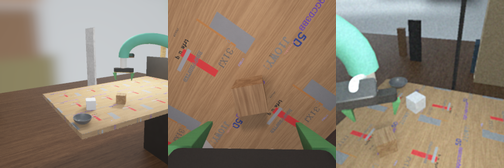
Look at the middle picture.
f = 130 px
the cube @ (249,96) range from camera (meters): 0.25
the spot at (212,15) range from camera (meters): 0.27
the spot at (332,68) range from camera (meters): 0.29
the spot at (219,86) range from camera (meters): 0.32
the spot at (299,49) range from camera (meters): 0.28
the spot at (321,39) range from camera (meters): 0.27
